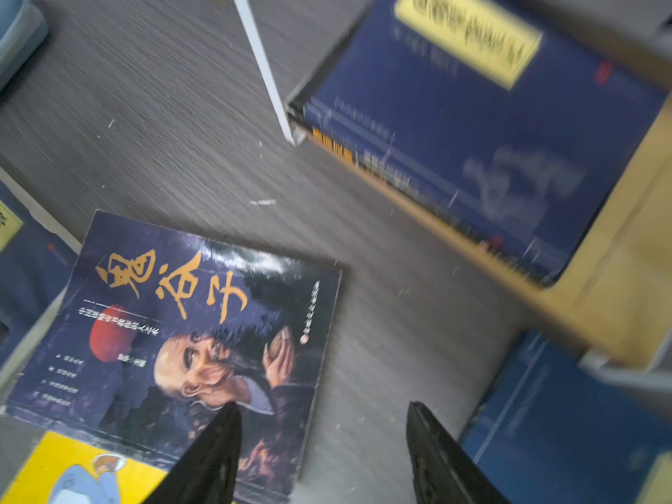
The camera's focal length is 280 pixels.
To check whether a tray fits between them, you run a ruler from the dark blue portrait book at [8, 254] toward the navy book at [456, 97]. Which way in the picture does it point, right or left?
right
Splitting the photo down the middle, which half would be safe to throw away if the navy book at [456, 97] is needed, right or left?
left
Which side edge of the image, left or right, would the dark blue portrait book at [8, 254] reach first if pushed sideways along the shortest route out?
left
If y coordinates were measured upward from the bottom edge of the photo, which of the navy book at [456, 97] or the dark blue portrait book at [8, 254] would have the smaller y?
the dark blue portrait book
